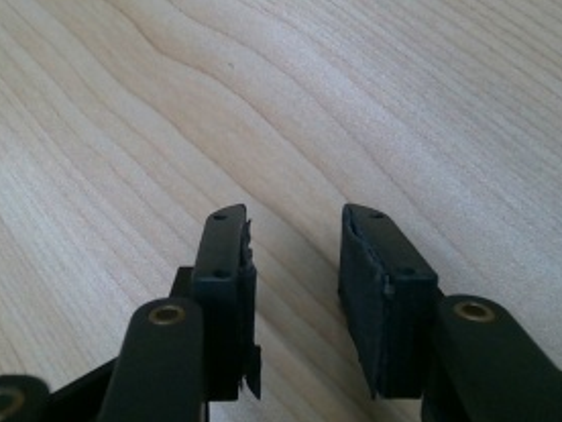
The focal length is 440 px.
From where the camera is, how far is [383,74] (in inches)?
4.94

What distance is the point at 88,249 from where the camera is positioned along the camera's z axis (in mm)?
123

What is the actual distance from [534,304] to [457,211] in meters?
0.03

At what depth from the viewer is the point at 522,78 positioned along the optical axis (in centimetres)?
12.1

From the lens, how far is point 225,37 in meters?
0.13

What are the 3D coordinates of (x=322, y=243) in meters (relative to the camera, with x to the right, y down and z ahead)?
(0.011, 0.009, 0.117)

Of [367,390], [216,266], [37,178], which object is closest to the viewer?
[216,266]

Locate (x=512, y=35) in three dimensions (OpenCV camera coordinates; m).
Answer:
(0.063, -0.048, 0.124)

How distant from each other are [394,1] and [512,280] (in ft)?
0.28

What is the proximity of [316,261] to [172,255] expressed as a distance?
0.129ft

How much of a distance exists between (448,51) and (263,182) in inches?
2.48

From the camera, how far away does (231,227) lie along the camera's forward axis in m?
0.09

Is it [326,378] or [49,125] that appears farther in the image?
[49,125]

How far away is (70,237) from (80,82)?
0.162 ft

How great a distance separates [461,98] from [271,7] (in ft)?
0.20

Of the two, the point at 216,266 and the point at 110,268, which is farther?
the point at 110,268

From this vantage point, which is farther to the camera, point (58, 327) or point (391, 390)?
point (58, 327)

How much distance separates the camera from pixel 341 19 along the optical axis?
131 millimetres

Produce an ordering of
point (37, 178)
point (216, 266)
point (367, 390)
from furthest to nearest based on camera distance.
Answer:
point (37, 178)
point (367, 390)
point (216, 266)

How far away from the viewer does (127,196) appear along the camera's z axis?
0.13m

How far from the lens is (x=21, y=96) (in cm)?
13.7

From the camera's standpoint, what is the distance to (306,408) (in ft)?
0.36

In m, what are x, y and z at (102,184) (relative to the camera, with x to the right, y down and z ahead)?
(-0.052, -0.008, 0.127)
